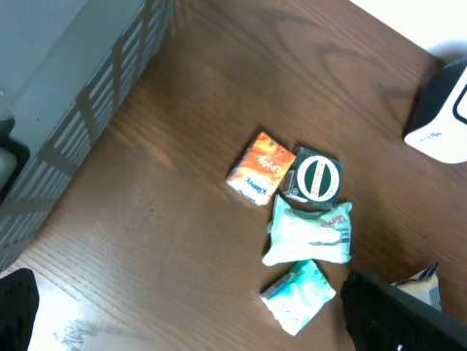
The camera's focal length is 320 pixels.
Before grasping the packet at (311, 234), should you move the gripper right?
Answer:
Yes
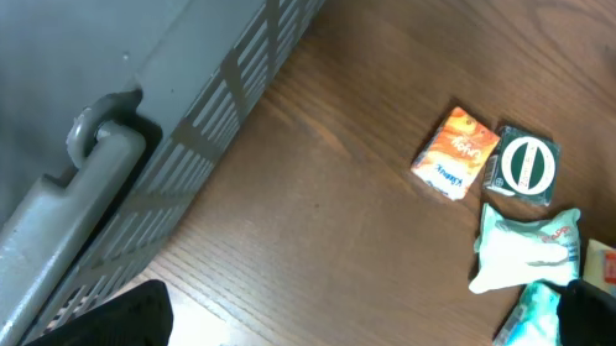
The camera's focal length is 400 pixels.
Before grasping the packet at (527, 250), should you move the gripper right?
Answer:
Yes
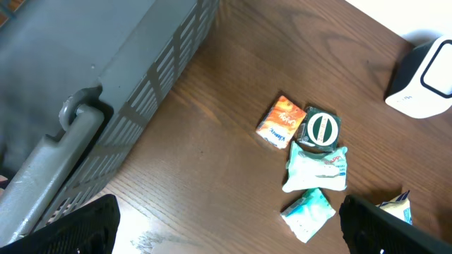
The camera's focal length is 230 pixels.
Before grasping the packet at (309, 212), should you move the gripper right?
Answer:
Yes
